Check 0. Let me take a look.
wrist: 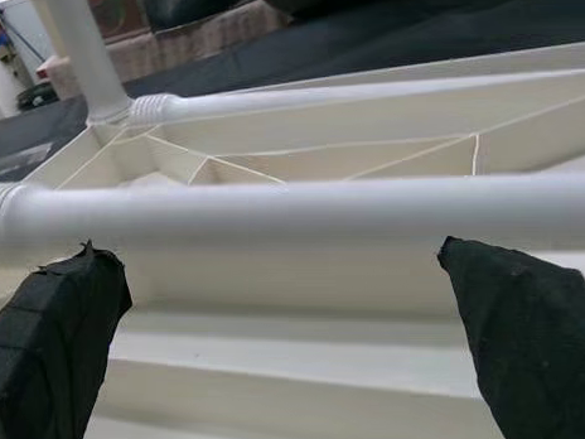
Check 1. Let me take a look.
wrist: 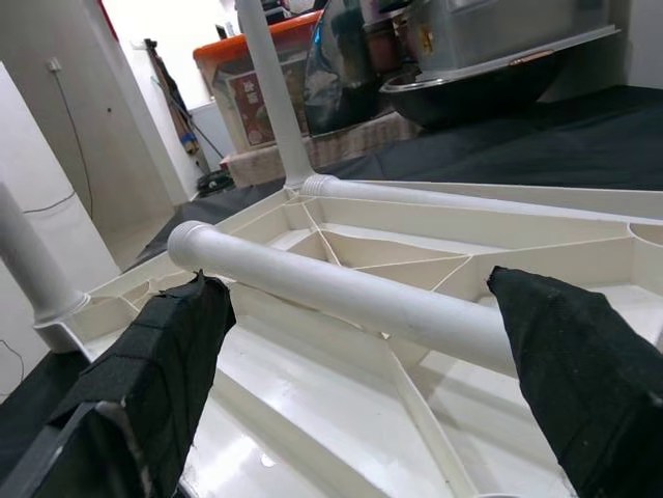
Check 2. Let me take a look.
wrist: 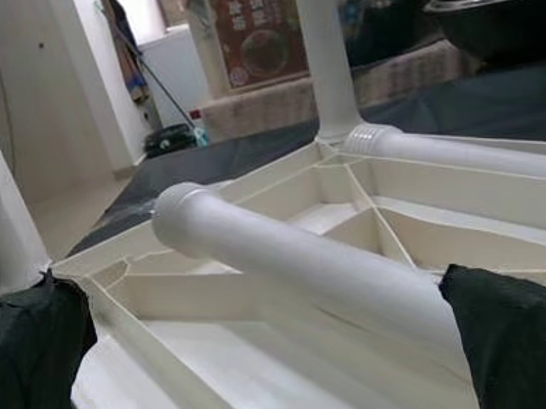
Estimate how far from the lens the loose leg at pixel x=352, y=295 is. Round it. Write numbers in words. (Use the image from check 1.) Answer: twenty-two centimetres
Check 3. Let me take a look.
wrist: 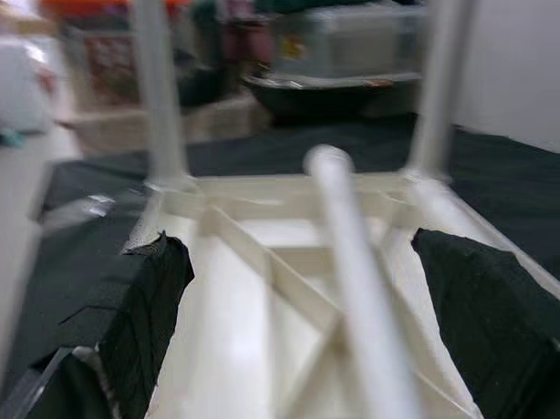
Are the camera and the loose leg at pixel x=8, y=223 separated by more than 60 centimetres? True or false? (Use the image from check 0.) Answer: false
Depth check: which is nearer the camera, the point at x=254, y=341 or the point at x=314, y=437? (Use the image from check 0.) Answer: the point at x=314, y=437
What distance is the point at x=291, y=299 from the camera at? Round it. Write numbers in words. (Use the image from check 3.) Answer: thirty centimetres
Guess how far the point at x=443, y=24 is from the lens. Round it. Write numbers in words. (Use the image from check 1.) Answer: seventy-three centimetres
